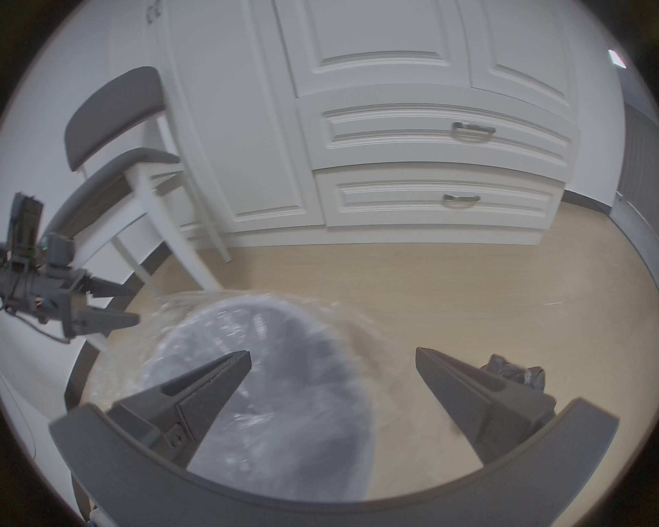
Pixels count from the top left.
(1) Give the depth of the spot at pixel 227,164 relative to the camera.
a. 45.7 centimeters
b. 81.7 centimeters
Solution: a
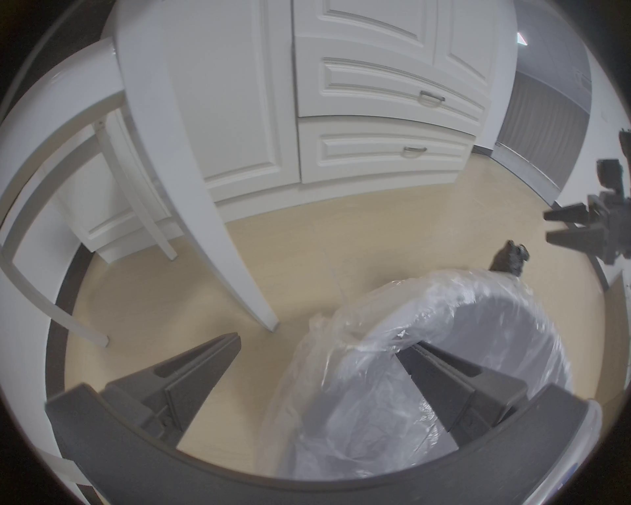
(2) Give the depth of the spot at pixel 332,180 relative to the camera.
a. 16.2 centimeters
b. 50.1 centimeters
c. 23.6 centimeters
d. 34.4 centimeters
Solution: b
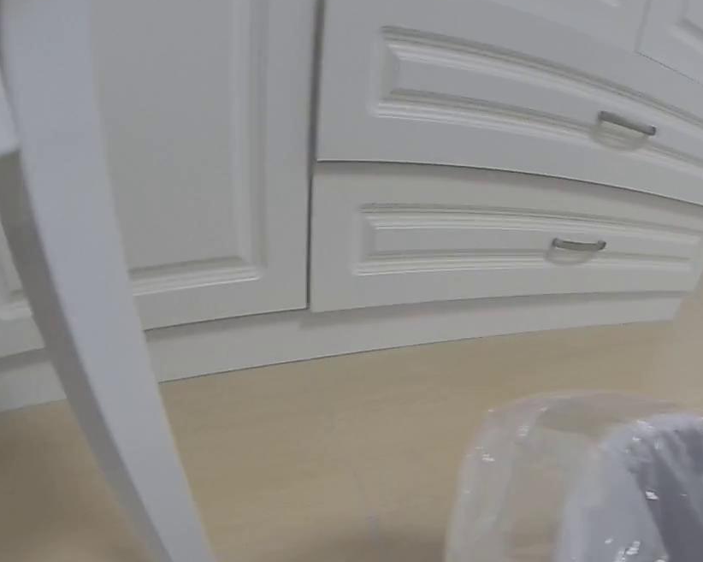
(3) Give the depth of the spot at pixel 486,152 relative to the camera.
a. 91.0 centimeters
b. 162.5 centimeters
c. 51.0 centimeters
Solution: c
